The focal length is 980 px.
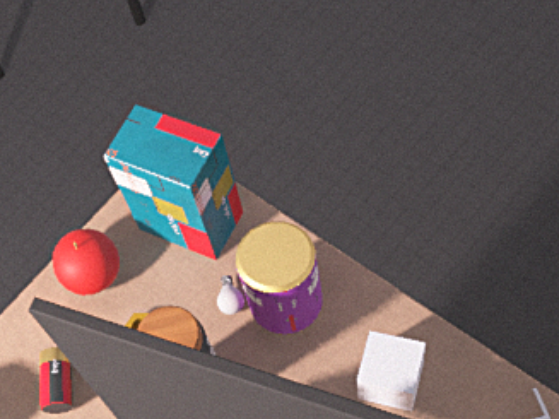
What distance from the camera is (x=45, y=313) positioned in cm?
47.1

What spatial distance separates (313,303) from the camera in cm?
96.3

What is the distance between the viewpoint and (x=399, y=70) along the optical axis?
230.1 cm

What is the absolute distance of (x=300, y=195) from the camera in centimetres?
217.0

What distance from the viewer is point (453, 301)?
6.602 ft

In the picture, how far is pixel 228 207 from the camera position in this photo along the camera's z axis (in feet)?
3.349

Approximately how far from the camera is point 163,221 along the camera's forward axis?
1017mm

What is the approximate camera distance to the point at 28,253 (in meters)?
2.171

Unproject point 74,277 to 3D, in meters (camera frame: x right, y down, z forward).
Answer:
(-0.210, 0.070, 0.991)

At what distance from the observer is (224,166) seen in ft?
3.191
